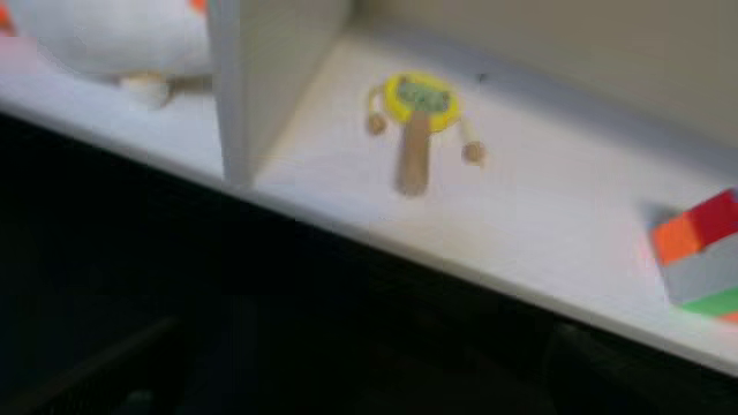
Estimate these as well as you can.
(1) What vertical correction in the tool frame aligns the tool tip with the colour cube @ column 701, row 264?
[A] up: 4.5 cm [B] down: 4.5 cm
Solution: [B]
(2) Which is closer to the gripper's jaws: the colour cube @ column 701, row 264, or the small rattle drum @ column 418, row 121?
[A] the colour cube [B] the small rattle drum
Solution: [B]
